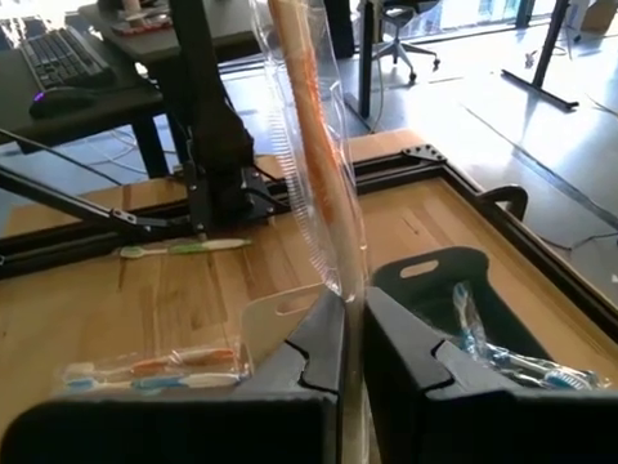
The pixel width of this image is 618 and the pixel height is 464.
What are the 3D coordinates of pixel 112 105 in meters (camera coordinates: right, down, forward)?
(-0.413, -0.267, 0.877)

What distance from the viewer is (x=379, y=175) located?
71.9 centimetres

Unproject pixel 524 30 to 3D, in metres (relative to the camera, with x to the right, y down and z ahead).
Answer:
(2.035, -1.902, 3.853)

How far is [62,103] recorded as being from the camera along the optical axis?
85.0cm

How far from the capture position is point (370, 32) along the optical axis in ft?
7.954

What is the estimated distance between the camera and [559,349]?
453 millimetres

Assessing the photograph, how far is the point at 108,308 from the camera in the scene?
0.533 metres

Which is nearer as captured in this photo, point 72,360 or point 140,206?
point 72,360

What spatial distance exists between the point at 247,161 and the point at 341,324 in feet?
1.806

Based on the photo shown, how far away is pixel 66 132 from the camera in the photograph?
2.714ft

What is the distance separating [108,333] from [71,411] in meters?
0.529

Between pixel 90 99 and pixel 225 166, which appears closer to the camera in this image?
pixel 225 166

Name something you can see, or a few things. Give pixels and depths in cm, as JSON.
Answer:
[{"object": "orange-handled toothbrush", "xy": [307, 96], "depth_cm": 9.8}]

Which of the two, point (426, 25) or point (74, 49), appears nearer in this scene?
point (74, 49)

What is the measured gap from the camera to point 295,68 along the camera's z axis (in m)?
0.097

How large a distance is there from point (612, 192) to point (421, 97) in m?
1.410

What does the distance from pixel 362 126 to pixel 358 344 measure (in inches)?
104.83

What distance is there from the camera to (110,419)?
0.111 ft
